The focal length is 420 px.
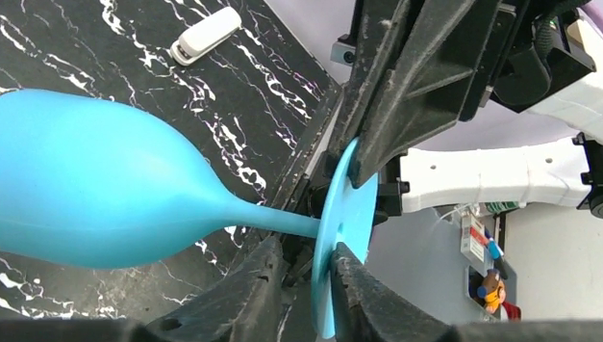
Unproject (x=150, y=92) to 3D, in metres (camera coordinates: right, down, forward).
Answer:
(-0.166, -0.085, 0.467)

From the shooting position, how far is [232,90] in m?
0.55

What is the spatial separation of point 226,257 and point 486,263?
0.64m

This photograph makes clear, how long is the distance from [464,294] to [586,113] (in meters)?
0.56

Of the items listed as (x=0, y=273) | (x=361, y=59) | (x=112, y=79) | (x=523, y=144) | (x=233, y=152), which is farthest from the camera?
(x=523, y=144)

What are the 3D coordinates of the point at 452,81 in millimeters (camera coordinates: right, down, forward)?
(62, -37, 172)

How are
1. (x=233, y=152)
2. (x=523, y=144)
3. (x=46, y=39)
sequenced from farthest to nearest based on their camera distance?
1. (x=523, y=144)
2. (x=233, y=152)
3. (x=46, y=39)

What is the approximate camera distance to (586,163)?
42.7 centimetres

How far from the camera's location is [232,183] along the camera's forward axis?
1.648ft

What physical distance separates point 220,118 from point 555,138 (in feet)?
1.86

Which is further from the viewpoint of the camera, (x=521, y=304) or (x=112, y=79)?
(x=521, y=304)

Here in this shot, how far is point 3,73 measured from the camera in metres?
0.37

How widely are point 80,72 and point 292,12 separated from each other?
0.37 meters

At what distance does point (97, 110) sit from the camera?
0.497ft

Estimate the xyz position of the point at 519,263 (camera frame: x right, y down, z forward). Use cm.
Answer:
(142.4, 60.1, 263.3)

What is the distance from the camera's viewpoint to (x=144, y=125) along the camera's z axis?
15.5cm

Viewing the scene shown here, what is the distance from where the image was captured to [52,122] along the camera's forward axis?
0.14 m

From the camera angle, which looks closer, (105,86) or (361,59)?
(361,59)

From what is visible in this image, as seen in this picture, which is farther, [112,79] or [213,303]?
[112,79]

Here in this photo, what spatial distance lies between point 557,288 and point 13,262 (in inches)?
107.21

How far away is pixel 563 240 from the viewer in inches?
99.92

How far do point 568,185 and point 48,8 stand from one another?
1.819ft

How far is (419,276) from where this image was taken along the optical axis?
28.10 inches
